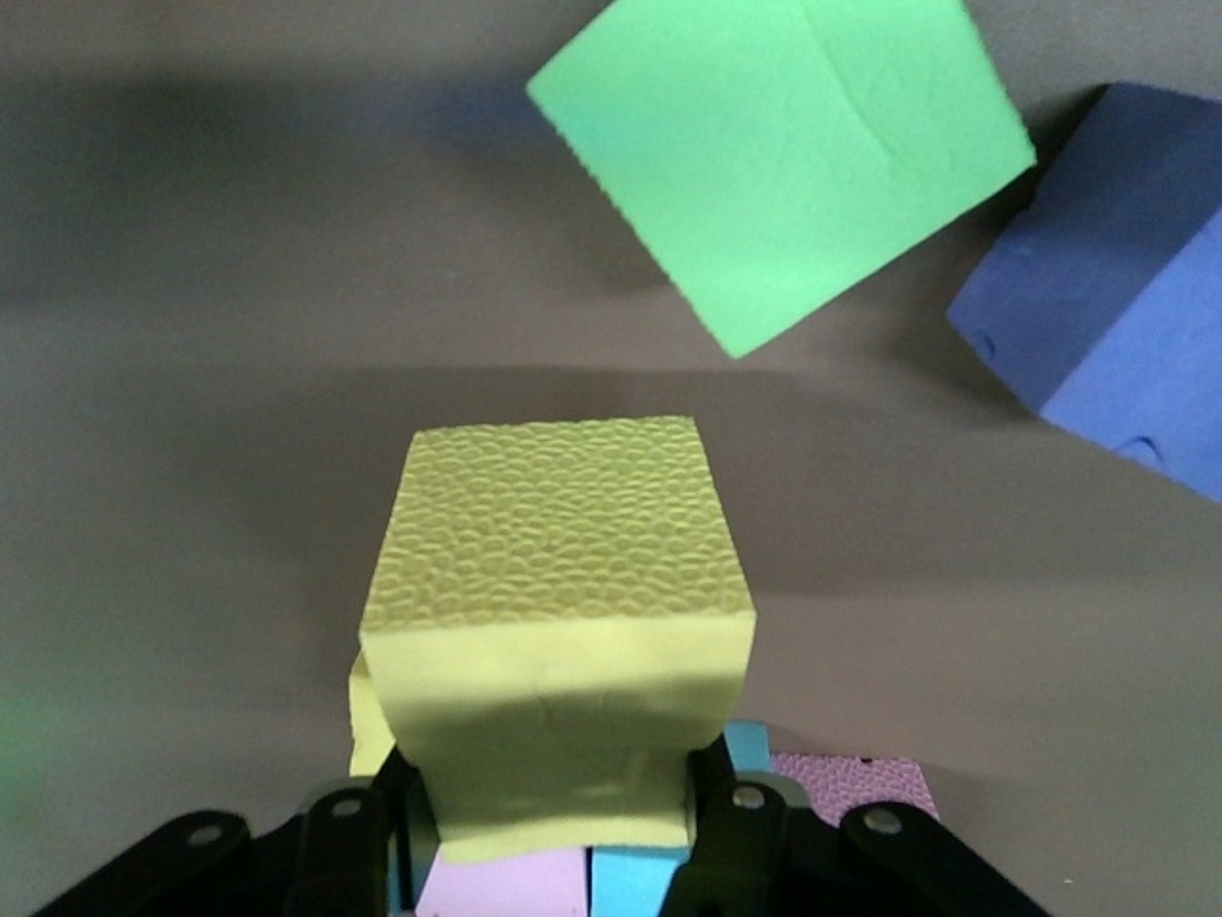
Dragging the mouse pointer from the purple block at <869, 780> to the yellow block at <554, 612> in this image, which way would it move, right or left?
Left
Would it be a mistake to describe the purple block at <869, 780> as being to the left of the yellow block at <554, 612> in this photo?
Yes
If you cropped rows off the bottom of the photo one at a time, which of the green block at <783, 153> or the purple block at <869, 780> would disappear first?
The purple block
